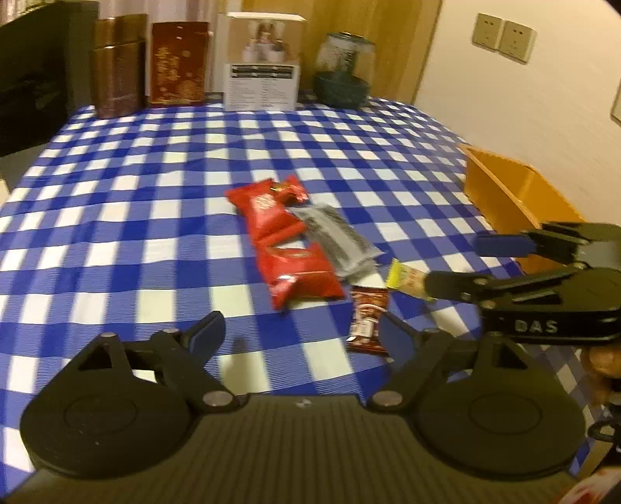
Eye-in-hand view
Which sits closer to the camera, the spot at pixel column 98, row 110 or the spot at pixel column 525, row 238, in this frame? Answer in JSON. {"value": "spot at pixel column 525, row 238"}
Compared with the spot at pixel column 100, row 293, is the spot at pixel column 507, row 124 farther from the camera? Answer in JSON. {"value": true}
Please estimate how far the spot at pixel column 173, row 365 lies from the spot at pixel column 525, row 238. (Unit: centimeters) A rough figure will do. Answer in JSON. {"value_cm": 22}
